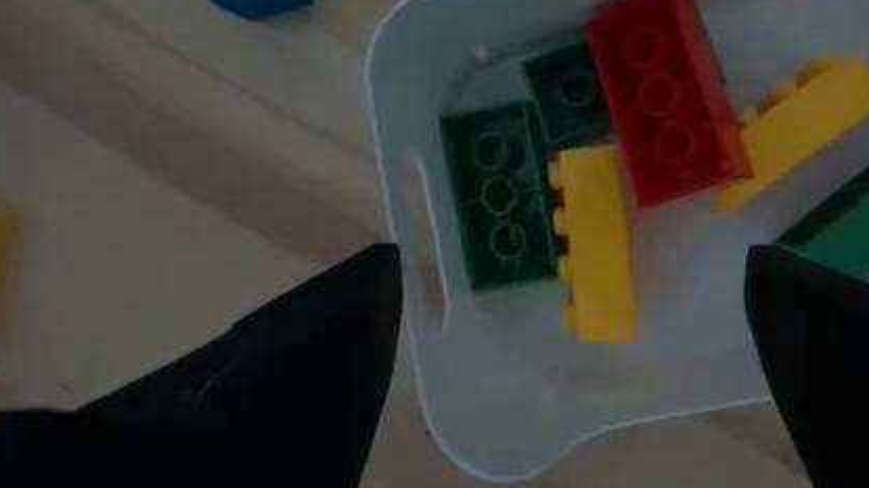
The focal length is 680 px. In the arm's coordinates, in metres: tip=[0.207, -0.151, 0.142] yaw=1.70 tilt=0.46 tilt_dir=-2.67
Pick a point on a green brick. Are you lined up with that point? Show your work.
Green brick: pixel (493, 139)
Going straight down, the gripper lands at: (604, 235)
Error right in the picture ≈ -0.040 m
Error up in the picture ≈ 0.033 m
Picture right, in the arm's axes = (cos(yaw), sin(yaw)) = (cos(1.70), sin(1.70)) = (-0.129, 0.992)
Picture up, in the arm's axes = (-sin(yaw), cos(yaw)) = (-0.992, -0.129)
Move = error right × picture right + error up × picture up = -0.040 × (-0.129, 0.992) + 0.033 × (-0.992, -0.129) = (-0.028, -0.044) m
Target = tip + move = (0.207, -0.151) + (-0.028, -0.044) = (0.179, -0.195) m
Length of the move = √((-0.028)² + (-0.044)²) = 0.052 m
Lined up (within 0.02 m)? 0.052 ≥ 0.02, so no
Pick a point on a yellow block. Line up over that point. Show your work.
Yellow block: pixel (828, 99)
Going straight down, the gripper lands at: (604, 235)
Error right in the picture ≈ 0.071 m
Error up in the picture ≈ 0.044 m
Picture right, in the arm's axes = (cos(yaw), sin(yaw)) = (cos(1.70), sin(1.70)) = (-0.129, 0.992)
Picture up, in the arm's axes = (-sin(yaw), cos(yaw)) = (-0.992, -0.129)
Move = error right × picture right + error up × picture up = 0.071 × (-0.129, 0.992) + 0.044 × (-0.992, -0.129) = (-0.053, 0.065) m
Target = tip + move = (0.207, -0.151) + (-0.053, 0.065) = (0.154, -0.086) m
Length of the move = √((-0.053)² + 0.065²) = 0.084 m
Lined up already (within 0.02 m)? 0.084 ≥ 0.02, so no
